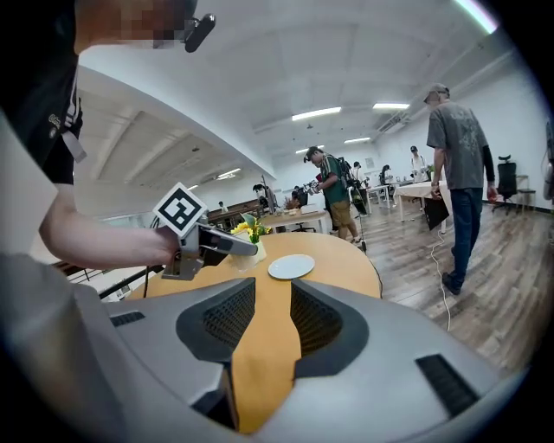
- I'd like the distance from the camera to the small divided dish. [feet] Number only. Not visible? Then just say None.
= None
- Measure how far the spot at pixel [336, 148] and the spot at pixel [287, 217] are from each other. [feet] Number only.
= 17.1
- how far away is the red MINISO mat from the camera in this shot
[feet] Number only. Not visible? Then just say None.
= None
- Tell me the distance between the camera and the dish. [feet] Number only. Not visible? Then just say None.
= 1.4
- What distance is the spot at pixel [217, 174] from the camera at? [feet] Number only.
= 18.0
